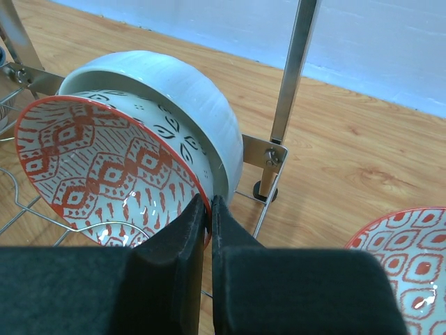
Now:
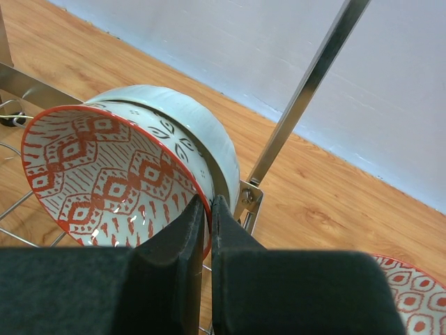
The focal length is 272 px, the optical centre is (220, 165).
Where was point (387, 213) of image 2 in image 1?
out of view
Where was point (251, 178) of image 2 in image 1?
[272, 136]
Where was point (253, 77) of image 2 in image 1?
[287, 35]
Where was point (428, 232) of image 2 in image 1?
out of view
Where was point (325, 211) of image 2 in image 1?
[387, 170]
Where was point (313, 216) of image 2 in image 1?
[370, 177]
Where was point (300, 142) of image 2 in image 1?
[352, 97]
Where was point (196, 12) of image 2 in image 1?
out of view
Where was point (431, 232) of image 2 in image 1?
out of view
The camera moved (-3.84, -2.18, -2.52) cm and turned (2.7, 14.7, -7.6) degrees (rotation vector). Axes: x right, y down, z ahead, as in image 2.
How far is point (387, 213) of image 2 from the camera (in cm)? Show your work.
Match in image 1: out of view, so can't triangulate
Depth ≈ 39.1 cm
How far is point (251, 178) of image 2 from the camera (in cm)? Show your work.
Match in image 1: (272, 136)
Lens distortion: small
With the camera's turn undone = (272, 136) rotated by (-2.7, -14.7, 7.6) degrees = (204, 152)
Shift in x = 204 - 251 = -47 px
Pixels from centre = 204 - 220 = -16 px
Depth = (focal length * move right - pixels from centre * move ahead) / shift = (272 * (-3.84) - (-16) * (-2.52)) / (-47) = (-1044.48 - 40.32) / (-47) = -1084.8 / (-47) = 23.1 cm
